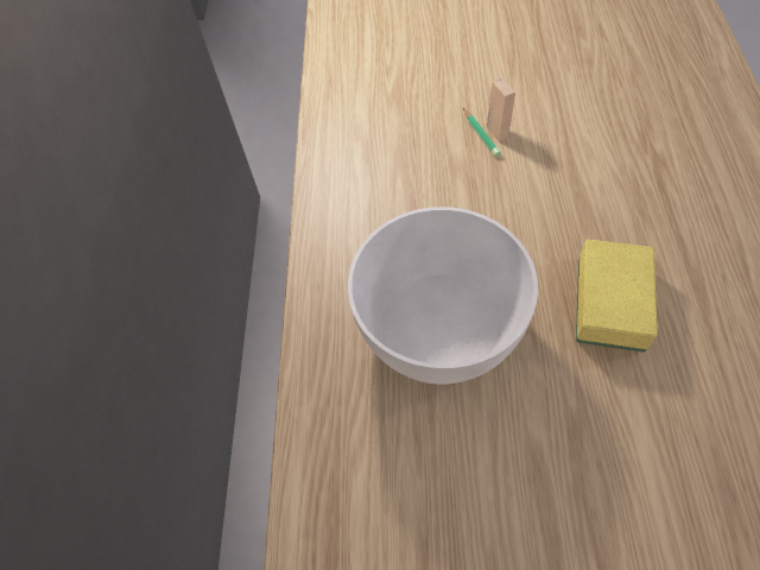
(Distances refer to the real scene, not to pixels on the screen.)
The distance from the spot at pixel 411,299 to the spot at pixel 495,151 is 245mm.
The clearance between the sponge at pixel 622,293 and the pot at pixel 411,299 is 61mm.
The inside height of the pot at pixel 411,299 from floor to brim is 90mm.
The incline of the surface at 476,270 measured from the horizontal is 65°.
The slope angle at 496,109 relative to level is 89°.
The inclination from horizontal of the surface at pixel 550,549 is 0°.
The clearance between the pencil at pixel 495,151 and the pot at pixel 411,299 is 177mm.
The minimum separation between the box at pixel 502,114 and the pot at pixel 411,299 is 196mm.
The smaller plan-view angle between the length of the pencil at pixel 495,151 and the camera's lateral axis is 66°.
